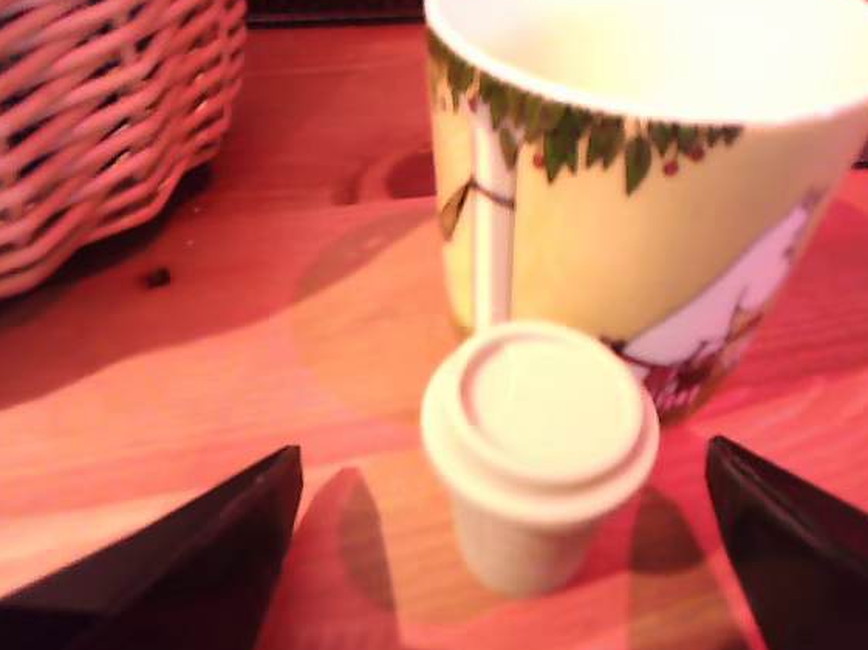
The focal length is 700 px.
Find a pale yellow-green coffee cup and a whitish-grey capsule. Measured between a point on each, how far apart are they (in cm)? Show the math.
Pale yellow-green coffee cup: pixel (655, 161), depth ≈ 10.0 cm
Whitish-grey capsule: pixel (536, 448), depth ≈ 10.1 cm
Difference across the image ≈ 4.4 cm
Depth difference = 10.1 − 10.0 = 0.1 cm
Total distance = √(difference across the image² + depth difference²) = √(4.4² + 0.1²) = 4.4 cm
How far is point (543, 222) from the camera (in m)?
0.114
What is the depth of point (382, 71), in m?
0.280
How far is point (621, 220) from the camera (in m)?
0.108
